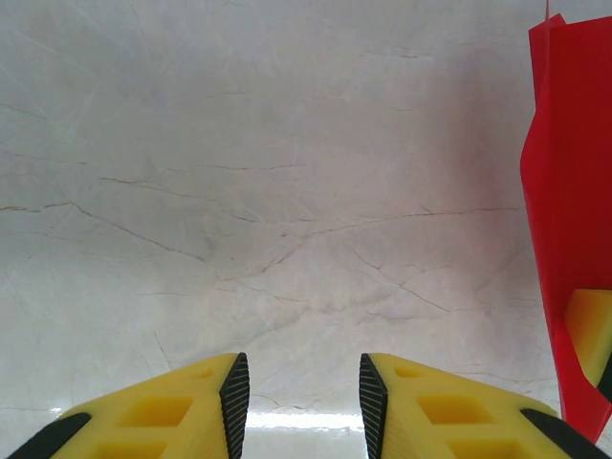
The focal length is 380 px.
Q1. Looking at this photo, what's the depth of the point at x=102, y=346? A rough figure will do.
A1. 16 centimeters

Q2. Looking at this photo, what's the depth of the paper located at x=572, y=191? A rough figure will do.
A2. 15 centimeters

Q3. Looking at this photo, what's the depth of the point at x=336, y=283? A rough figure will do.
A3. 18 centimeters

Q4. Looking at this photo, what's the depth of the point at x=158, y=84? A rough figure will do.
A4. 16 centimeters

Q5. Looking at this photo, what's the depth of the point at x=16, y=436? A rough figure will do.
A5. 15 centimeters

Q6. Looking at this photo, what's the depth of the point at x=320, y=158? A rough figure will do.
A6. 18 centimeters

